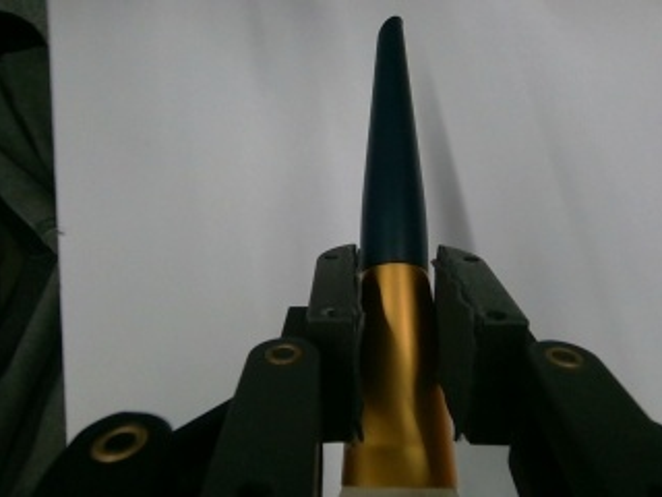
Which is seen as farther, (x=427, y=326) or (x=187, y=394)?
(x=187, y=394)

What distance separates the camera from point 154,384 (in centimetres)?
19.5

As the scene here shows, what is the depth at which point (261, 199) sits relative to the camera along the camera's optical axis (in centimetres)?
21.6

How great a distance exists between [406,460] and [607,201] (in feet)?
0.617

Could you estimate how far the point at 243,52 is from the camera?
0.239 metres

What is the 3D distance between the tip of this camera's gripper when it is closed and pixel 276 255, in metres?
0.104

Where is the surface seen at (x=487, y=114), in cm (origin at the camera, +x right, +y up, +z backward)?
(7.9, 6.7, -22.3)

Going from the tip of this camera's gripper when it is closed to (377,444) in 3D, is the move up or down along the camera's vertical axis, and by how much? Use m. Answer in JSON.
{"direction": "down", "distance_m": 0.027}

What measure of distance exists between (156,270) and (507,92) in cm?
19.3

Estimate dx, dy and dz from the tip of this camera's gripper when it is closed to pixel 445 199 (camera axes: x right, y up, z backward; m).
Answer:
(0.041, 0.030, -0.100)

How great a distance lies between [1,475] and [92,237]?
0.163 metres

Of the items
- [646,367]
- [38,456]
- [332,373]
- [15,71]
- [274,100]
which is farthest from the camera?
[15,71]

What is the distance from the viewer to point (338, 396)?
7.3cm

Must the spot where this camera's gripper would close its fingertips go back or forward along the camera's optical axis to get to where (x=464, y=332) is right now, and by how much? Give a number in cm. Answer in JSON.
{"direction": "back", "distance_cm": 3.9}

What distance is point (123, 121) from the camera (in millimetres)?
231

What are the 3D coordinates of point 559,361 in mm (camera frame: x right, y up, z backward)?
(34, -17, -65)

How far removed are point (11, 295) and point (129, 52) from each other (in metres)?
0.178

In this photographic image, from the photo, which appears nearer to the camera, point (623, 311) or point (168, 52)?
point (623, 311)

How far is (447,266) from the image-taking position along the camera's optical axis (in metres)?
0.088

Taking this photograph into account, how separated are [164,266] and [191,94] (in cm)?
9.1

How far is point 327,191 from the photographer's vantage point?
0.215m

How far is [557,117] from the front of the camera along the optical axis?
22.1cm

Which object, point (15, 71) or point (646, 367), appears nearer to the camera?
point (646, 367)

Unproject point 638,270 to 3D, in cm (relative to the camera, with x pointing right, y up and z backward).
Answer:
(14.0, -1.0, -19.8)

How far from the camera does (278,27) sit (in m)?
0.242

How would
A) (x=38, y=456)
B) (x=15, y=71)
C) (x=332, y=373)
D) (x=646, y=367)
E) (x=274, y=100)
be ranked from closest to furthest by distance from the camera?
(x=332, y=373), (x=646, y=367), (x=274, y=100), (x=38, y=456), (x=15, y=71)

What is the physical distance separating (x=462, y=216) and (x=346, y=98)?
0.275 ft
